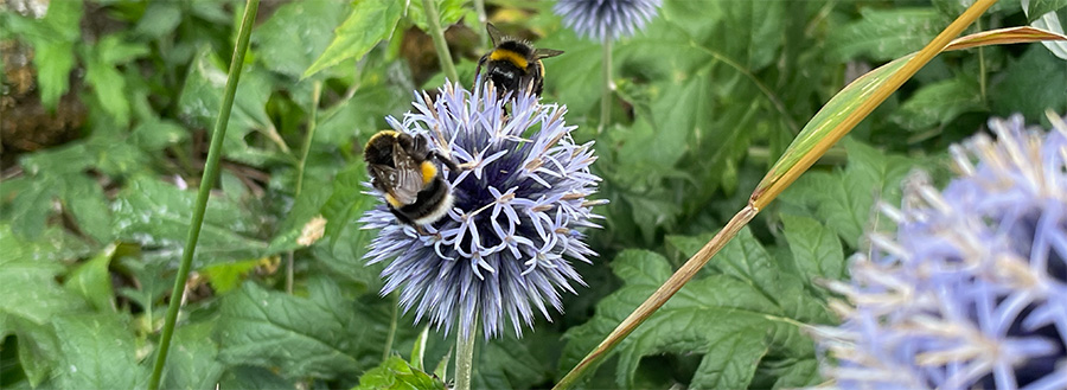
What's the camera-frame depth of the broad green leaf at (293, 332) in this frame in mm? 238 mm.
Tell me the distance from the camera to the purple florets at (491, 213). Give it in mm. 200 mm.
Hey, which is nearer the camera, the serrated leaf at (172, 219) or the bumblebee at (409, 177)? The bumblebee.
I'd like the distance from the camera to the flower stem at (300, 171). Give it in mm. 283 mm.
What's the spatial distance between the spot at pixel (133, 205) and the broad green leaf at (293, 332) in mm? 60 mm.
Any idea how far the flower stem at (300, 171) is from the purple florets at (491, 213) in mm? 97 mm.
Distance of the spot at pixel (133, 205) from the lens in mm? 269 mm.
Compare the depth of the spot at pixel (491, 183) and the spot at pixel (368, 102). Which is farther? The spot at pixel (368, 102).
